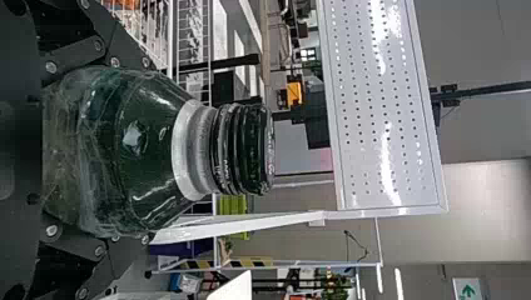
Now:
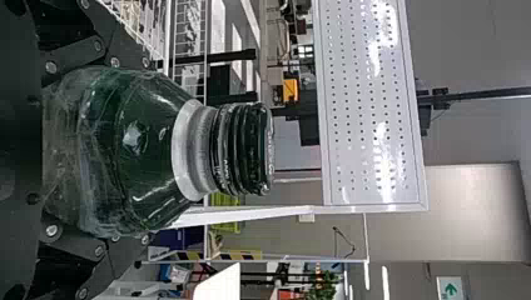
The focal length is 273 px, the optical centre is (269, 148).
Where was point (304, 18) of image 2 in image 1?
[305, 21]
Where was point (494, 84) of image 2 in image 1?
[503, 79]
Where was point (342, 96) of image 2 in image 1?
[351, 96]
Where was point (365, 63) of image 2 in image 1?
[373, 61]
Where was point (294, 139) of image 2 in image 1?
[301, 142]
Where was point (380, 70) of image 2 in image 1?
[390, 68]
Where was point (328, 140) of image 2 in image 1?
[339, 142]
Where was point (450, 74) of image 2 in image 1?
[456, 70]
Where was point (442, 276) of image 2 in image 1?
[459, 278]
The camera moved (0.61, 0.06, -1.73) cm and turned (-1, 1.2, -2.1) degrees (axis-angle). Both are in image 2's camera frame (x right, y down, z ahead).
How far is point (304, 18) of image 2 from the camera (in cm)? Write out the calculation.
In image 1: (305, 21)
Lens distortion: small
Corrected for the turn = (305, 21) rotated by (1, -1.2, 2.1) degrees = (304, 17)
Parallax in y = 17 − 18 = -1 px, too small to triangulate
Depth ≈ 780.0 cm
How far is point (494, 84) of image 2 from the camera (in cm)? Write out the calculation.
In image 1: (503, 79)
Lens distortion: small
Corrected for the turn = (503, 79) rotated by (1, -1.2, 2.1) degrees = (497, 84)
Parallax in x = 497 − 494 = 3 px, too small to triangulate
Depth ≈ 222.6 cm
